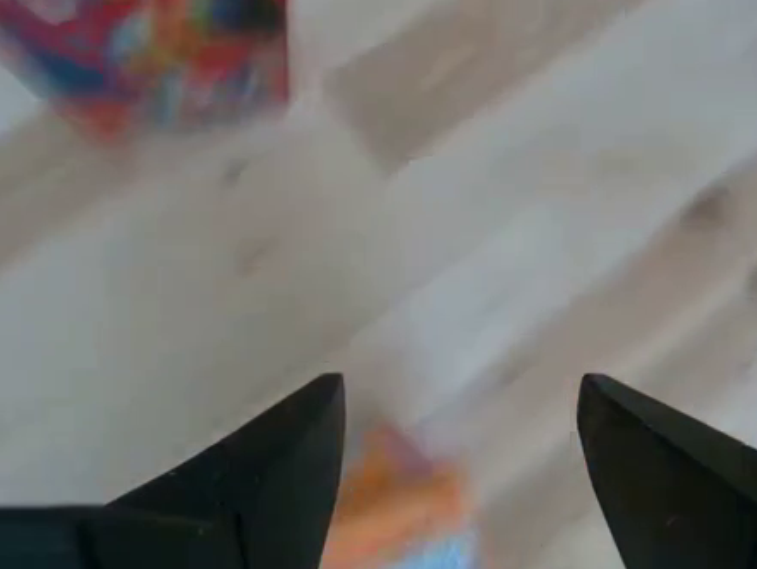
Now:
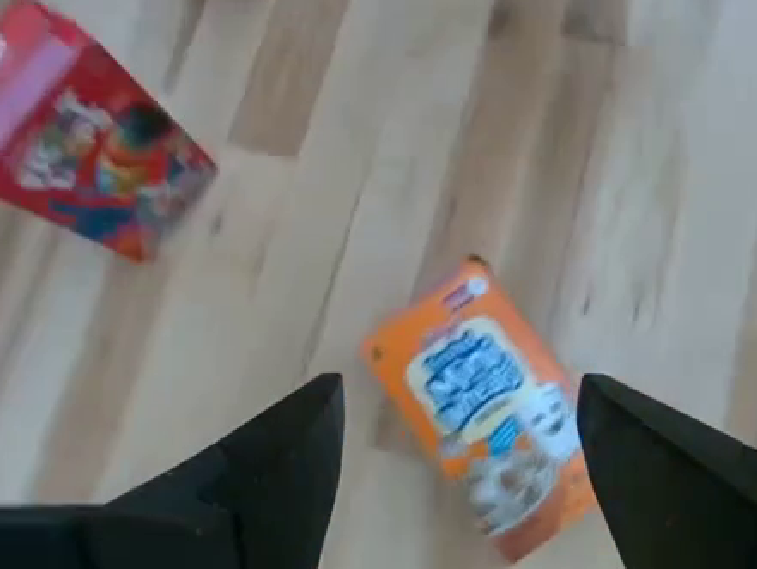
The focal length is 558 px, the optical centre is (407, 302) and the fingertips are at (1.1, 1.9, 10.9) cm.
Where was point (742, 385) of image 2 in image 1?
out of view
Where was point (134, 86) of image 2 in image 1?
out of view
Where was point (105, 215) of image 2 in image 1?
[86, 75]
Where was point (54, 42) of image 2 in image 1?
out of view
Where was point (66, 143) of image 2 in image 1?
out of view
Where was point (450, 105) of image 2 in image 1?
[590, 264]
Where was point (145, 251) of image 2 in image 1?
[117, 134]
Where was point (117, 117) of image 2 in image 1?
out of view
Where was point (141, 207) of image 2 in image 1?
[154, 93]
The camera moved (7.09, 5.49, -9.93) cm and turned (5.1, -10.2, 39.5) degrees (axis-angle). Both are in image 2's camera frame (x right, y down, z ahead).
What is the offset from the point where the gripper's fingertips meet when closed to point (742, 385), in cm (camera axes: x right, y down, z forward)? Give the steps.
In image 1: out of view, so can't triangulate
Depth by eye: about 28.8 cm
Right of the camera: about 17.5 cm
Down from the camera: about 4.3 cm
Offset = (right, down, depth) - fingertips = (17.5, 4.3, 28.8) - (1.1, 1.9, 10.9) = (16.4, 2.4, 17.9) cm
Between the fingers? no
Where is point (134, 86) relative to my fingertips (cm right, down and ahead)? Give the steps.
In image 1: out of view, so can't triangulate
Depth by eye: about 24.2 cm
Right of the camera = (x - centre x) * depth / focal length = (134 - 407) * 24.2 / 558 = -11.8 cm
Down from the camera = (y - centre y) * depth / focal length = (86 - 302) * 24.2 / 558 = -9.4 cm
Offset = (right, down, depth) - fingertips = (-11.8, -9.4, 24.2) - (1.1, 1.9, 10.9) = (-12.9, -11.3, 13.3) cm
Between the fingers? no
